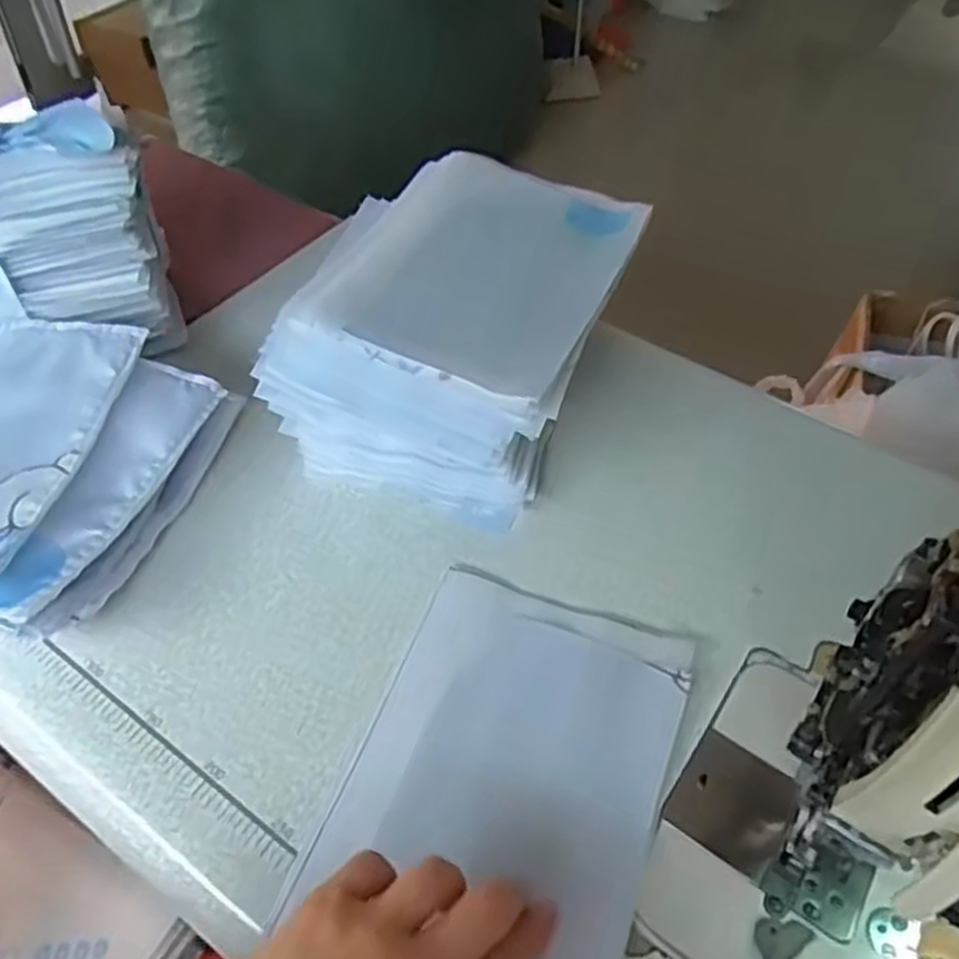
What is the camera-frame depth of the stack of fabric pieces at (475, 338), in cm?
57.5
